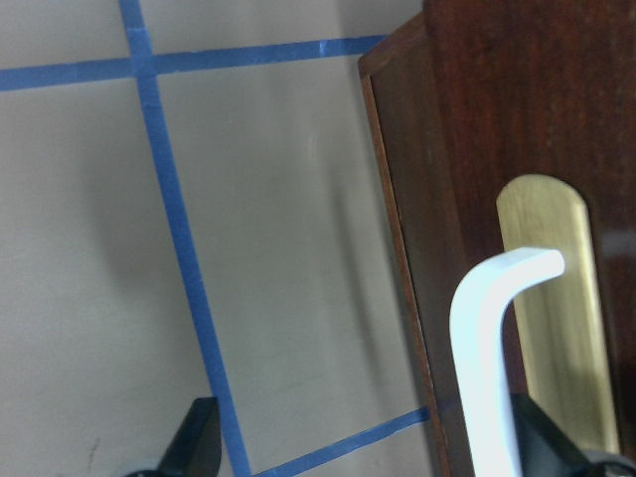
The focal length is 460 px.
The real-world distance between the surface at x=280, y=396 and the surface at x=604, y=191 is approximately 8 inches.
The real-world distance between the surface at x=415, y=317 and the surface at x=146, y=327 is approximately 6 inches.
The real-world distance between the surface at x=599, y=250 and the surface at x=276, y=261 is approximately 7 inches.
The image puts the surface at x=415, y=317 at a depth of 11 inches.
